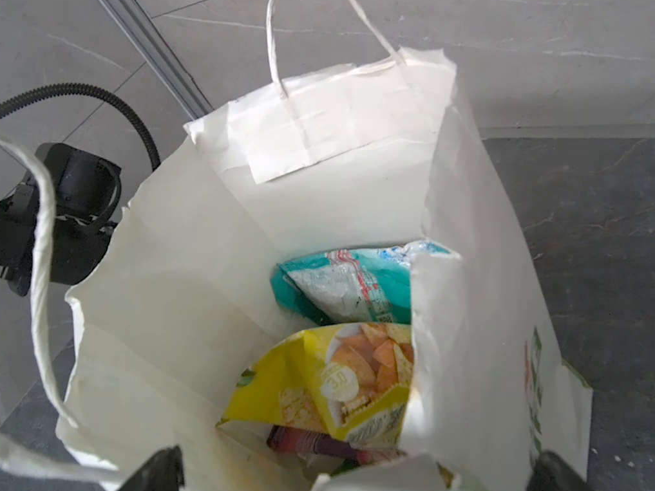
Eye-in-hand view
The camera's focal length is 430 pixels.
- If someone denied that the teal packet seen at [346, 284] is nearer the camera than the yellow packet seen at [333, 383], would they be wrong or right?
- Right
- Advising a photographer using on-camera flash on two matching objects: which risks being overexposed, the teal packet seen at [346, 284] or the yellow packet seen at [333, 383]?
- The yellow packet
